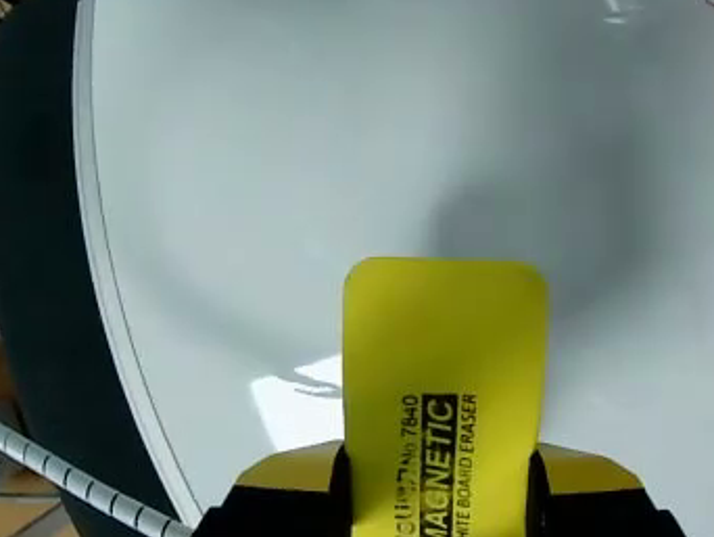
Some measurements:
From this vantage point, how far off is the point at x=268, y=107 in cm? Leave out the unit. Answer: 19.0
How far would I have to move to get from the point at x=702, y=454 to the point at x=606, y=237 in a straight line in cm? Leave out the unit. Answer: 12.9
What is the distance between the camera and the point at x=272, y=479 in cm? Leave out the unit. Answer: 8.3
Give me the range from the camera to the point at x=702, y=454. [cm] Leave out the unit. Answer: 15.7
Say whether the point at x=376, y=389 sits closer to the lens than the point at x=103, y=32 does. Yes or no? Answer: yes
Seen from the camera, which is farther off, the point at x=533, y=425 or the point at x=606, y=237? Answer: point at x=606, y=237
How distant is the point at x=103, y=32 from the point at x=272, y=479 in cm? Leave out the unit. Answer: 26.6
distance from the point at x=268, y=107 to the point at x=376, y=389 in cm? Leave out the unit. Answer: 14.6
